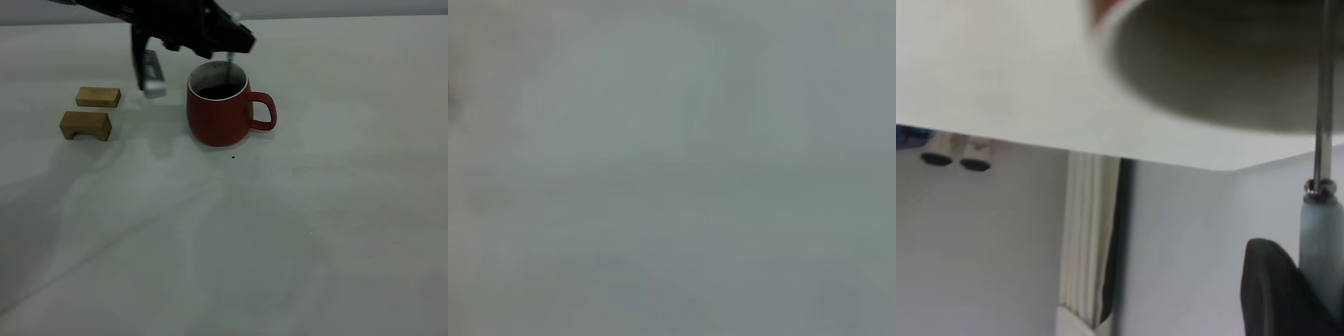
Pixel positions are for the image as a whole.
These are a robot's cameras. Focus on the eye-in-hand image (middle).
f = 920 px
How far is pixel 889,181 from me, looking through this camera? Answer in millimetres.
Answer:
Roughly 546 millimetres.
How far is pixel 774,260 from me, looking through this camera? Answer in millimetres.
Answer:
Roughly 524 millimetres.
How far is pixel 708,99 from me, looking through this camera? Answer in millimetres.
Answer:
Roughly 590 millimetres.
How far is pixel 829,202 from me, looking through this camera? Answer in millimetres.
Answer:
Roughly 542 millimetres.
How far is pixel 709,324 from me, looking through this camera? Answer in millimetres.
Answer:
Roughly 505 millimetres.
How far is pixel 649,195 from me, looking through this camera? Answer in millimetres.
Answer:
Roughly 555 millimetres.
